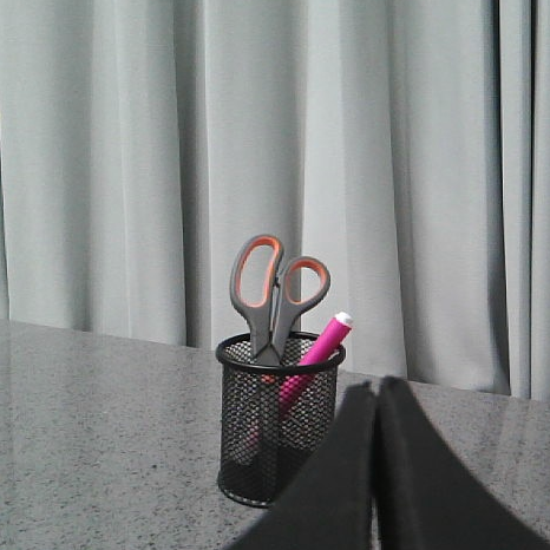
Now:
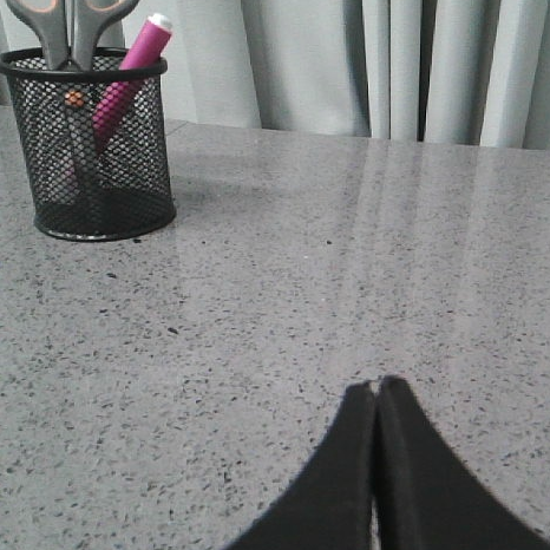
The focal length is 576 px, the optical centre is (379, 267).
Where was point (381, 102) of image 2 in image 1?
[521, 362]
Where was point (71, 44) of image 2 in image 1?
[272, 330]
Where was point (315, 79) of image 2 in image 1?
[459, 337]
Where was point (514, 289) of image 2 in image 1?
out of view
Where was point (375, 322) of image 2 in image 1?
out of view
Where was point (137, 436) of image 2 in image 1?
out of view
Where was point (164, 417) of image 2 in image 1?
out of view
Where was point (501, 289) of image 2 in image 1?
out of view
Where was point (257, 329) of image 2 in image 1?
out of view
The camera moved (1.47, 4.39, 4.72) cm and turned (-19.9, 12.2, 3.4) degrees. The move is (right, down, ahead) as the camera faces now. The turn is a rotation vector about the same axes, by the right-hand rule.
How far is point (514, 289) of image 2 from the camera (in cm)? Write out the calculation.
In image 1: out of view, so can't triangulate
Depth ~ 32.0 cm
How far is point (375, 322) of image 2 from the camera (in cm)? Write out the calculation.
In image 1: out of view, so can't triangulate
Depth ~ 28.2 cm
